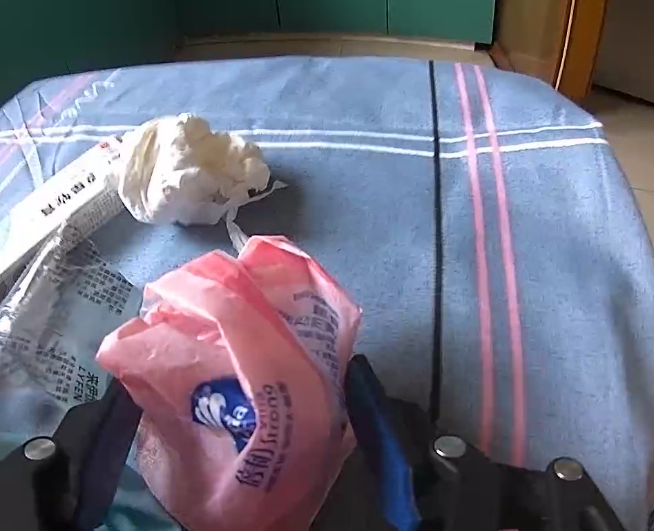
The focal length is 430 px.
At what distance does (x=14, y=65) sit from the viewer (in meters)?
0.717

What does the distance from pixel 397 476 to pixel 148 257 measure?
0.160m

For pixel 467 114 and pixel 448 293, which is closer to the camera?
pixel 448 293

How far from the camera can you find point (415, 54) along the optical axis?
1.450 m

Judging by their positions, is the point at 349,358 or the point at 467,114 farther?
the point at 467,114

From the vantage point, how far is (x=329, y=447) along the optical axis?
3.77 inches

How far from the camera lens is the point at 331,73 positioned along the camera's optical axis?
306mm

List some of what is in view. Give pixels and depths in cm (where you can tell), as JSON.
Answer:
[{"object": "blue tablecloth", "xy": [565, 239], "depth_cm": 19.1}, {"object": "crumpled pink tissue wrapper", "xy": [247, 384], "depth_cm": 8.6}, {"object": "clear plastic wrapper", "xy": [61, 322]}]

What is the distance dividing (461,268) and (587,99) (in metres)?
1.557

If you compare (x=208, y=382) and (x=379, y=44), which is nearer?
(x=208, y=382)

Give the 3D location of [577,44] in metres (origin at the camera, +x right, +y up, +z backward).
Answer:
(0.778, 0.628, -0.976)

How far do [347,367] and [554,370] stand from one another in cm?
9.8

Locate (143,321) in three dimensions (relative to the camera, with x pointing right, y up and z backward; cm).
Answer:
(-4.4, -1.4, -9.6)

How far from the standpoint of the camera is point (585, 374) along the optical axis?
0.487ft

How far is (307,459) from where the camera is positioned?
9.1cm

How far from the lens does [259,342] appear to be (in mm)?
93

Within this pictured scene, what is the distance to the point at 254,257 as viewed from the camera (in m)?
0.121

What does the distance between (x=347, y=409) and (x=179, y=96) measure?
0.922ft
